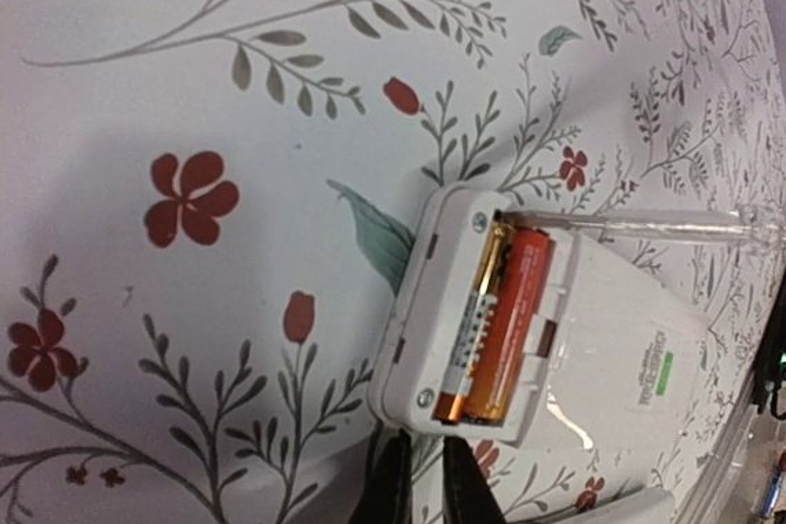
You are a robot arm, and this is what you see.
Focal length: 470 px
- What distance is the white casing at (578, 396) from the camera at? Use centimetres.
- ~11.0 centimetres
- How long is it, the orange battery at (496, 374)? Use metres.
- ~0.043 metres
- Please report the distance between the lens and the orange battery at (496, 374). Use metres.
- ~0.095 metres
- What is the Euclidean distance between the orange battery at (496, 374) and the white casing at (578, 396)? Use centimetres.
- ~3.1 centimetres
